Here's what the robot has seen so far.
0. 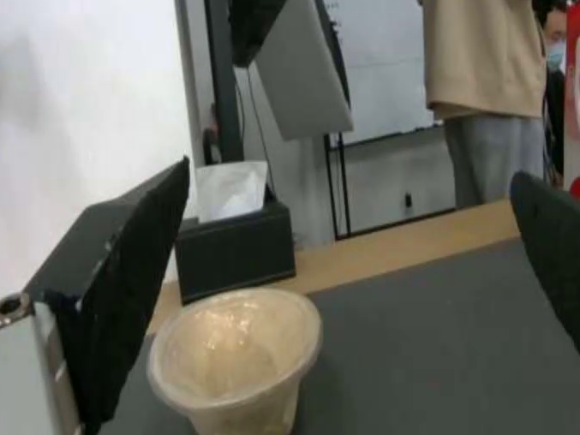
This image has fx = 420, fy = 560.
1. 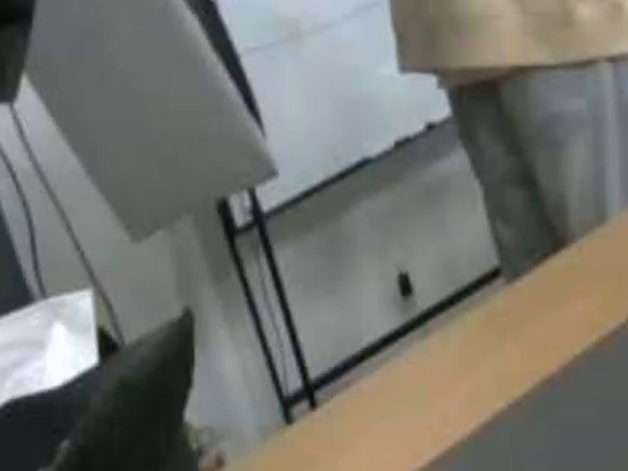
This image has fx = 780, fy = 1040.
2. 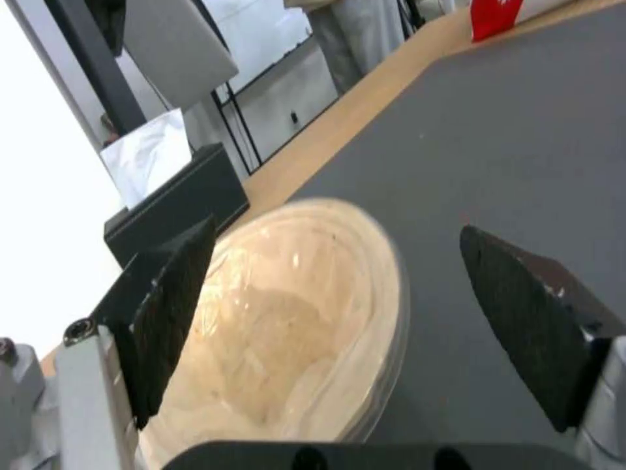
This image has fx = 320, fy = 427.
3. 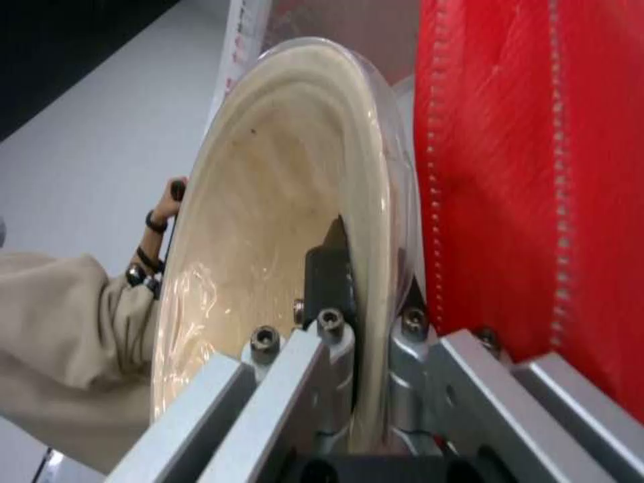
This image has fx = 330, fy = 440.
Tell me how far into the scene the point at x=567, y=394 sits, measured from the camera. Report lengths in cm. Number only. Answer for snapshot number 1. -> 49.6
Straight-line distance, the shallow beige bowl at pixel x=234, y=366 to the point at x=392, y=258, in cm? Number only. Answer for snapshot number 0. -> 38.4
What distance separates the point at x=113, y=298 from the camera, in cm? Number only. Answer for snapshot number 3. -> 71.6
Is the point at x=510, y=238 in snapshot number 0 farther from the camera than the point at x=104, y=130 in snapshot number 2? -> no
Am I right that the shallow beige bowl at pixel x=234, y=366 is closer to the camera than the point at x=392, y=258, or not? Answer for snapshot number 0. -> yes
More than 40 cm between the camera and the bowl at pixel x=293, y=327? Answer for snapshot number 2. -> no
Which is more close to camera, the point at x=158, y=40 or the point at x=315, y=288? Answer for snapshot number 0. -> point at x=315, y=288
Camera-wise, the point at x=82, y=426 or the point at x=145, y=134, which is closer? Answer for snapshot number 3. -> point at x=82, y=426
